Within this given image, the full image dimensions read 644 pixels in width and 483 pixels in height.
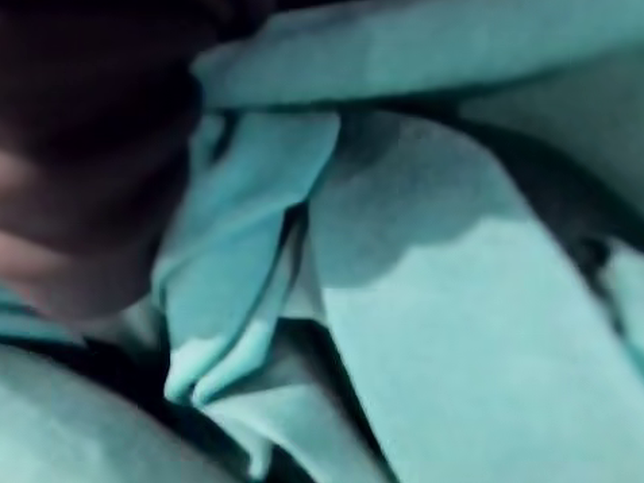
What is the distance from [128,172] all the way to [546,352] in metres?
0.072

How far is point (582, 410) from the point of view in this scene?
0.066m

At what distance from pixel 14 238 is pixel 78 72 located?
0.029 metres

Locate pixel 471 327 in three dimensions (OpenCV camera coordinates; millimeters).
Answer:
(25, 14, 69)

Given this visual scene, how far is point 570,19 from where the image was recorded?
8.1 cm

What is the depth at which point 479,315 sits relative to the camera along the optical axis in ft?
0.229

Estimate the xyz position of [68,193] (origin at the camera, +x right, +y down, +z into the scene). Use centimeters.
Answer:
(-3.8, -0.7, 6.3)

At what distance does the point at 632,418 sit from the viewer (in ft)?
0.210

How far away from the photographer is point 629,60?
0.084m

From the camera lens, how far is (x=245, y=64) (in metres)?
0.073

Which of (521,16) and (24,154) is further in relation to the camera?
(521,16)

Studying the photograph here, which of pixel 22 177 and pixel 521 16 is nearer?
pixel 22 177

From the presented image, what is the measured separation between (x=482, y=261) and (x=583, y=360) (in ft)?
0.072

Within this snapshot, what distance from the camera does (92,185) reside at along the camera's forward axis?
64mm

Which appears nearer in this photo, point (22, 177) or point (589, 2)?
point (22, 177)

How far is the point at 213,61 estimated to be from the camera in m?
0.073

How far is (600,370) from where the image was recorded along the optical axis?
67mm

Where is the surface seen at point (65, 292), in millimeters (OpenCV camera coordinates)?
(-44, 9, 70)

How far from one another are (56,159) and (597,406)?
8.9cm

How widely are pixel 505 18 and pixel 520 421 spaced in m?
0.068
